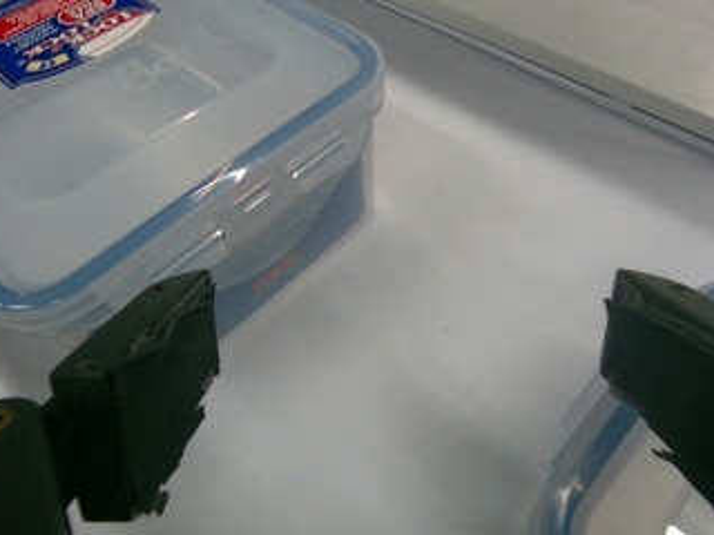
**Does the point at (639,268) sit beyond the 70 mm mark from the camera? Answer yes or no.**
Yes

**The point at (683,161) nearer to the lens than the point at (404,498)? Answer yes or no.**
No

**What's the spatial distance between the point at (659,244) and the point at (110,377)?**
188 mm

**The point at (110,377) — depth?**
61 mm

